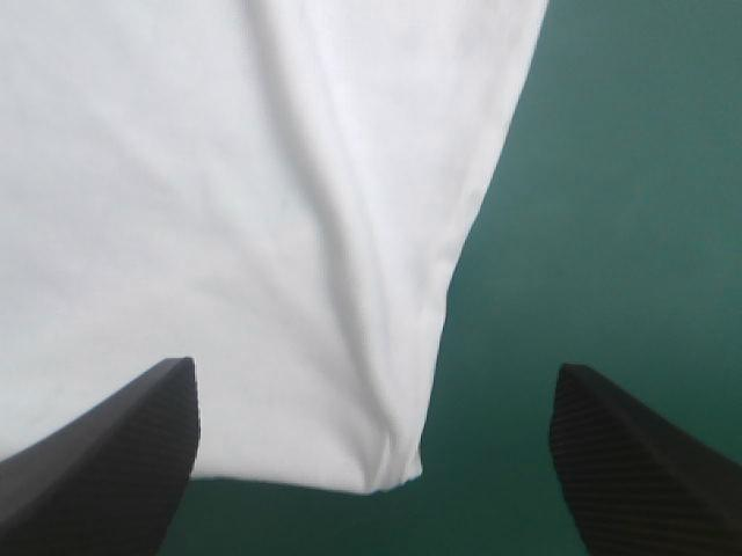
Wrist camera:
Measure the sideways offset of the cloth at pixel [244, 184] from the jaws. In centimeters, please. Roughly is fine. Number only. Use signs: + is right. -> -5
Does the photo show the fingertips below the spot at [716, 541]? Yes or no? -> No
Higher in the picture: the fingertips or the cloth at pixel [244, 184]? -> The cloth at pixel [244, 184]
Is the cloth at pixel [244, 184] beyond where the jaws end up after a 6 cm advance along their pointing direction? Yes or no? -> Yes
